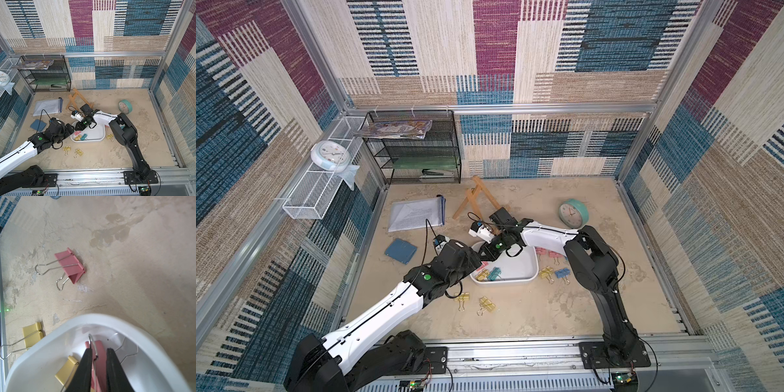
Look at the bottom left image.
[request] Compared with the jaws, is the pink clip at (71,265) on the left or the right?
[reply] Left.
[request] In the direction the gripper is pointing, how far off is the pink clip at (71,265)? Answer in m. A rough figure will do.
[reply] 0.10m.
